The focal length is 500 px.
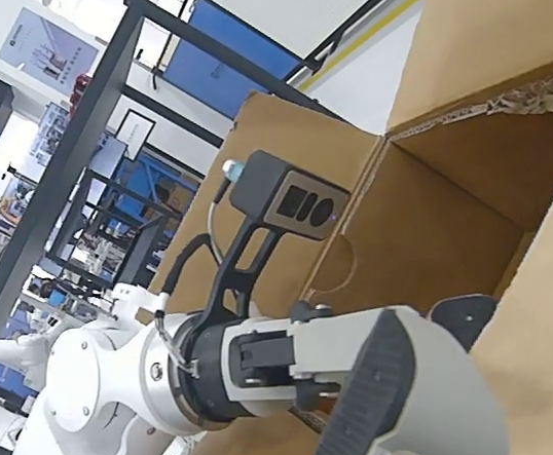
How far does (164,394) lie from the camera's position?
0.952 feet

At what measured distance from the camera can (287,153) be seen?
0.453 meters

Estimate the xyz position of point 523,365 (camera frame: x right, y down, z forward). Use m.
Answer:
(0.096, 0.057, 0.225)

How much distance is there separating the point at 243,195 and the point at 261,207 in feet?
0.055

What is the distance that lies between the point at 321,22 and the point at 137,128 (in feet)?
5.439

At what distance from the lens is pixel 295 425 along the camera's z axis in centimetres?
32.4

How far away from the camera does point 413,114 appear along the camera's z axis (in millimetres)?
420

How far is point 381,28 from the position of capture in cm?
327.7

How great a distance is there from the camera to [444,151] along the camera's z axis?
0.428 m

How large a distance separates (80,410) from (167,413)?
0.231ft

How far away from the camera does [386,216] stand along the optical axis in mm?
449

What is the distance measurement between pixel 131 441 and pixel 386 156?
29.9 centimetres

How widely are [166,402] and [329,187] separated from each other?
158 millimetres

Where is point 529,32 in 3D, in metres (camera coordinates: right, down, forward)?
(0.137, -0.105, 0.333)

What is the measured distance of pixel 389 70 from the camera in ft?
9.170

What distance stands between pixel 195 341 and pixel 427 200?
0.825ft

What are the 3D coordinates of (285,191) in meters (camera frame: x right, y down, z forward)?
(0.002, -0.015, 0.286)

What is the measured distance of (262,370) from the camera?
24.9 centimetres
